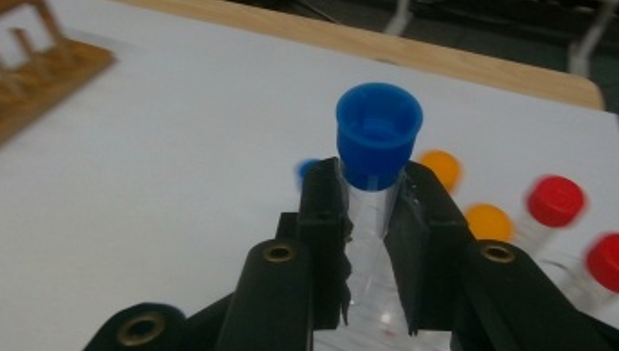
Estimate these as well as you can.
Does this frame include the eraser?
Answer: No.
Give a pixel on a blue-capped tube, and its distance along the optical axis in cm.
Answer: column 376, row 150, 6.6 cm
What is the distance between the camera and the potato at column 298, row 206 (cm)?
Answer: No potato in this image.
